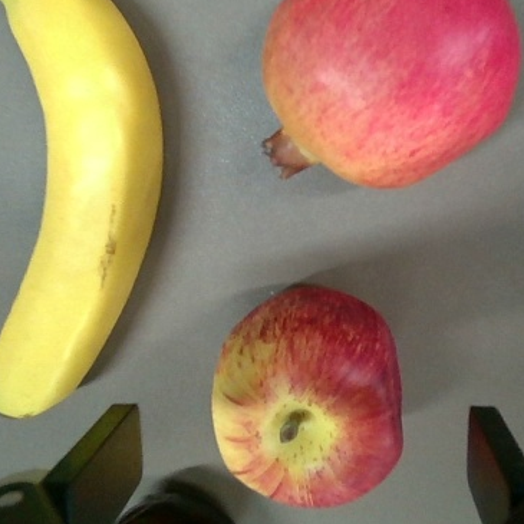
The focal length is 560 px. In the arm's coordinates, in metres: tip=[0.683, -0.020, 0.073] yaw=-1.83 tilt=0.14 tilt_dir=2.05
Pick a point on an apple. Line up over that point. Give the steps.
Apple: pixel (306, 399)
Going straight down, the gripper lands at: (310, 414)
Gap right in the picture ≈ -0.001 m
Gap up in the picture ≈ 0.005 m
Picture right, in the arm's axes = (cos(yaw), sin(yaw)) = (cos(-1.83), sin(-1.83)) = (-0.256, -0.967)
Picture up, in the arm's axes = (-sin(yaw), cos(yaw)) = (0.967, -0.256)
Move = gap right × picture right + gap up × picture up = -0.001 × (-0.256, -0.967) + 0.005 × (0.967, -0.256) = (0.005, 0.000) m
New position = tip + move = (0.683, -0.020) + (0.005, 0.000) = (0.688, -0.020) m
Length of the move = √(0.005² + 0.000²) = 0.005 m
Lined up before the move (within 0.02 m)? 0.005 < 0.02, so yes
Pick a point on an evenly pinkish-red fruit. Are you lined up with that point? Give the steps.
Evenly pinkish-red fruit: pixel (392, 55)
Going straight down, the gripper lands at: (310, 414)
Gap right in the picture ≈ 0.026 m
Gap up in the picture ≈ 0.107 m
Picture right, in the arm's axes = (cos(yaw), sin(yaw)) = (cos(-1.83), sin(-1.83)) = (-0.256, -0.967)
Picture up, in the arm's axes = (-sin(yaw), cos(yaw)) = (0.967, -0.256)
Move = gap right × picture right + gap up × picture up = 0.026 × (-0.256, -0.967) + 0.107 × (0.967, -0.256) = (0.097, -0.053) m
New position = tip + move = (0.683, -0.020) + (0.097, -0.053) = (0.780, -0.073) m
Length of the move = √(0.097² + (-0.053)²) = 0.111 m
Lined up (within 0.02 m)? 0.111 ≥ 0.02, so no
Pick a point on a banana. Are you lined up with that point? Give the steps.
Banana: pixel (76, 177)
Going straight down, the gripper lands at: (310, 414)
Gap right in the picture ≈ -0.085 m
Gap up in the picture ≈ 0.074 m
Picture right, in the arm's axes = (cos(yaw), sin(yaw)) = (cos(-1.83), sin(-1.83)) = (-0.256, -0.967)
Picture up, in the arm's axes = (-sin(yaw), cos(yaw)) = (0.967, -0.256)
Move = gap right × picture right + gap up × picture up = -0.085 × (-0.256, -0.967) + 0.074 × (0.967, -0.256) = (0.093, 0.063) m
New position = tip + move = (0.683, -0.020) + (0.093, 0.063) = (0.776, 0.043) m
Length of the move = √(0.093² + 0.063²) = 0.112 m
Lined up (within 0.02 m)? 0.112 ≥ 0.02, so no
